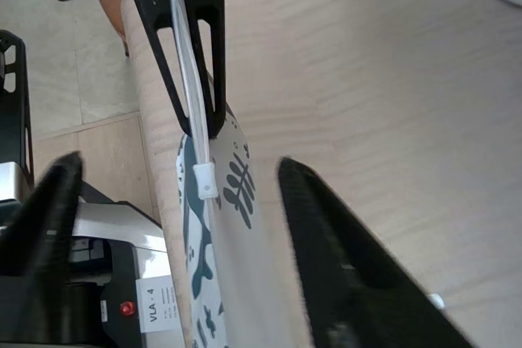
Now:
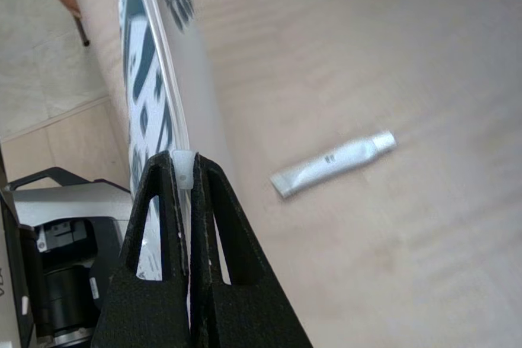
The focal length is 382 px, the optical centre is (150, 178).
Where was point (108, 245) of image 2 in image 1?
[123, 270]
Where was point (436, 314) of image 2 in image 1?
out of view
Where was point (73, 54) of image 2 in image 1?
[113, 63]
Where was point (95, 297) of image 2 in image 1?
[104, 320]
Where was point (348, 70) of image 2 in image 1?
[403, 210]
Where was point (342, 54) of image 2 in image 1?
[399, 191]
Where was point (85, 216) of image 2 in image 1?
[105, 238]
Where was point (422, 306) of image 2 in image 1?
out of view
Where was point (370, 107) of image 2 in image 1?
[420, 258]
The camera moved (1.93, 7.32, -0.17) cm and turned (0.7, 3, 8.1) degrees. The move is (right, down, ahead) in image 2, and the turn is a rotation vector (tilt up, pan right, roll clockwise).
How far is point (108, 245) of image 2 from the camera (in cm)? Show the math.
In image 1: (123, 270)
Lens distortion: small
Corrected for the turn = (123, 270) rotated by (-0.7, -3, -8.1) degrees = (116, 280)
Disparity in y = 280 − 245 = 35 px
Pixels from centre = 280 − 178 = 102 px
Depth = (focal length × move down − pixels from centre × move ahead) ÷ disparity = (382 × 7.32 − 102 × (-0.17)) ÷ 35 = (2796.24 − (-17.34)) ÷ 35 = 2813.58 ÷ 35 = 80.4 cm
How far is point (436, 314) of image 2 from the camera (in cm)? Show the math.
In image 1: out of view, so can't triangulate
Depth by eye ≈ 19.0 cm
